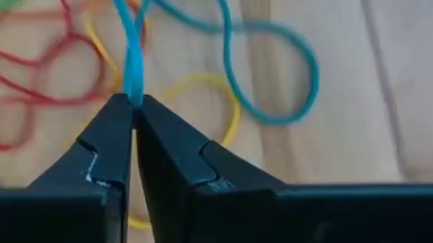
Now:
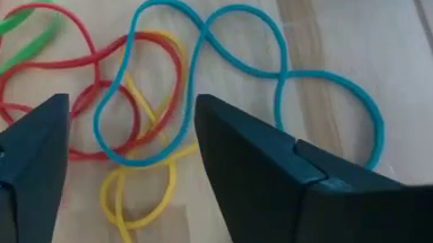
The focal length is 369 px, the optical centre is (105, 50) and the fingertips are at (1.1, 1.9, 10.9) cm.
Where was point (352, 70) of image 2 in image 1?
[294, 22]
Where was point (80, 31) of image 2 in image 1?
out of view
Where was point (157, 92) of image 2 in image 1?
[120, 44]
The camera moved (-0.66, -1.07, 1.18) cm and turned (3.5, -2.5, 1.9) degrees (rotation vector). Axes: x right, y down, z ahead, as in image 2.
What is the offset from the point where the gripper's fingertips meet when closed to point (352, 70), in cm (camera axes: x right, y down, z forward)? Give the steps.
Match in image 1: (294, 22)
Lens distortion: small
With the camera's turn undone = (294, 22) rotated by (-3.5, 2.5, -1.9) degrees = (313, 38)
Parallax in x = 313 - 352 = -39 px
Pixels from centre = 313 - 105 = 208 px
Depth = (focal length · move right - pixels from centre · move ahead) / parallax = (369 · (-0.66) - 208 · 1.18) / (-39) = (-243.54 - 245.44) / (-39) = -488.98 / (-39) = 12.5 cm
Right of the camera = (x - centre x) · depth / focal length = (352 - 105) · 12.5 / 369 = 8.4 cm
Down from the camera = (y - centre y) · depth / focal length = (70 - 50) · 12.5 / 369 = 0.7 cm
Offset = (right, down, depth) - fingertips = (8.4, 0.7, 12.5) - (1.1, 1.9, 10.9) = (7.3, -1.2, 1.6) cm
Would closing now pinch that exact spot? no
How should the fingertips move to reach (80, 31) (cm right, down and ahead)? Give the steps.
Match in image 1: out of view, so can't triangulate
Depth by eye ≈ 15.1 cm
Right of the camera = (x - centre x) · depth / focal length = (80 - 105) · 15.1 / 369 = -1.0 cm
Down from the camera = (y - centre y) · depth / focal length = (31 - 50) · 15.1 / 369 = -0.8 cm
Offset = (right, down, depth) - fingertips = (-1.0, -0.8, 15.1) - (1.1, 1.9, 10.9) = (-2.1, -2.7, 4.2) cm
Would closing now pinch that exact spot? no
